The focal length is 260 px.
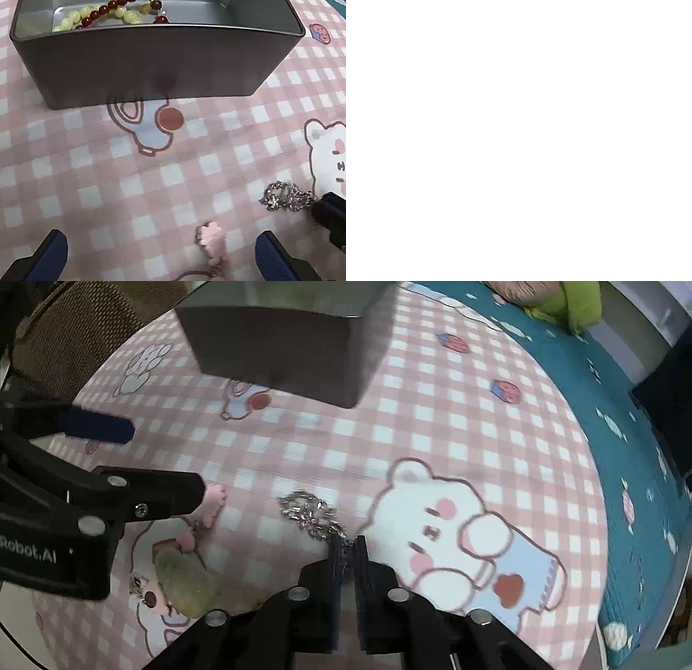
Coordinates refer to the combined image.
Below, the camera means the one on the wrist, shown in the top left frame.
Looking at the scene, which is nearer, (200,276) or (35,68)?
(35,68)

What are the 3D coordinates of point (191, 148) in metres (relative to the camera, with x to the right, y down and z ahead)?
(0.011, 0.005, 0.159)

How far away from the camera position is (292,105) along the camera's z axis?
7.26 inches

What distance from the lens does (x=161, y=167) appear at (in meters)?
0.152

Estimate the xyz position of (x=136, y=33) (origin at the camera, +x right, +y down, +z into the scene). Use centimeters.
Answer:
(-1.5, -4.5, 10.3)

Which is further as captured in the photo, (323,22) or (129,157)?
(323,22)

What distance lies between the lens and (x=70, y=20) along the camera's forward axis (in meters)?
0.166

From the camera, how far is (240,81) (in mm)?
157

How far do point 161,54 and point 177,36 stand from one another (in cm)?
1.5

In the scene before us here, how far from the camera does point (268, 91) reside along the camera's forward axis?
0.604 ft

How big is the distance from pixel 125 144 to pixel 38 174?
0.055 meters

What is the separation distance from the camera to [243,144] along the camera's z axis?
0.166 m

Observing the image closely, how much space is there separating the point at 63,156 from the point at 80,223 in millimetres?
40

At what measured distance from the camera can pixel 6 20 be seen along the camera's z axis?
16.9cm

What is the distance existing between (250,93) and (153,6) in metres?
0.097

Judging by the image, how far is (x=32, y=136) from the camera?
0.144m

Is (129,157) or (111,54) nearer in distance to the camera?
(111,54)
